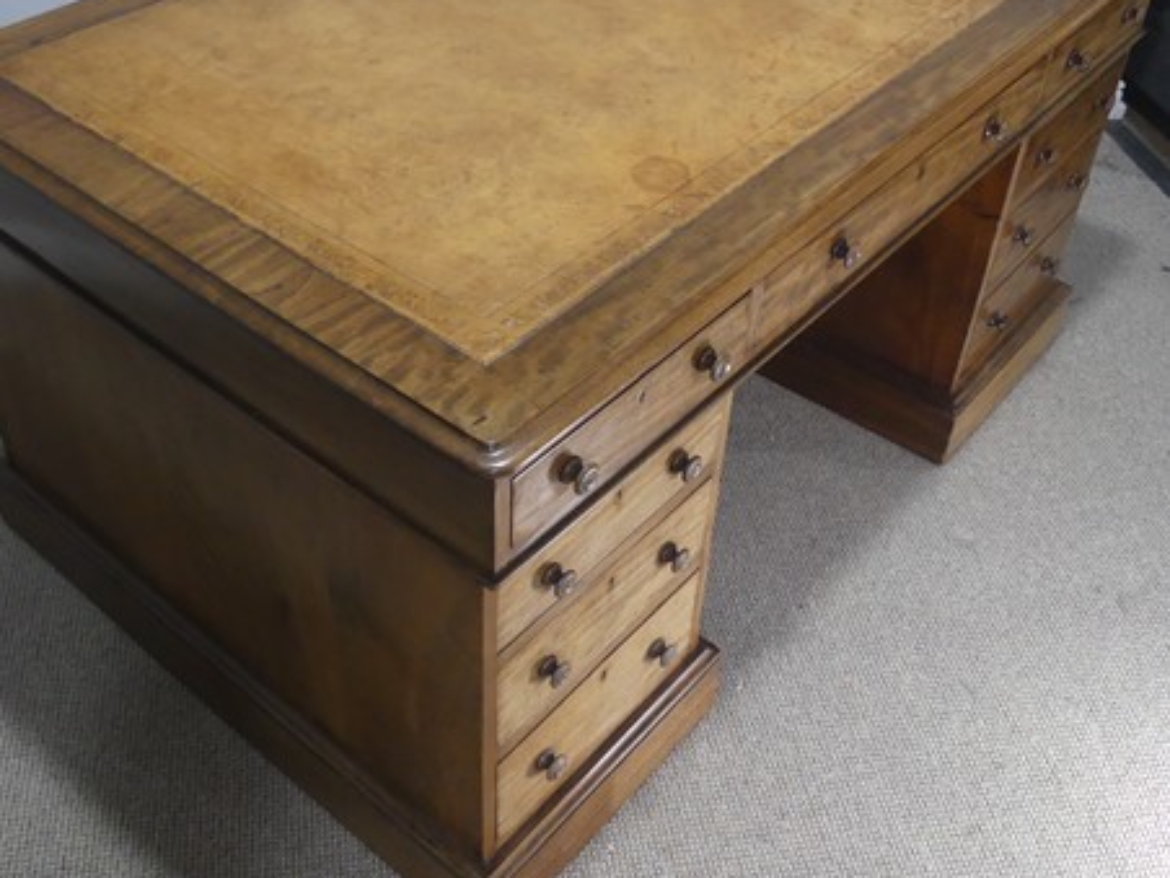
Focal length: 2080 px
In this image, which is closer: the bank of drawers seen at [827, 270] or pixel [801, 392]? the bank of drawers seen at [827, 270]
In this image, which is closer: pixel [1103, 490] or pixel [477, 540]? pixel [477, 540]
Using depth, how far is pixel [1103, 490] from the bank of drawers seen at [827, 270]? ~1.01 metres
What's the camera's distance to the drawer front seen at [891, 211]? ~2.77 metres
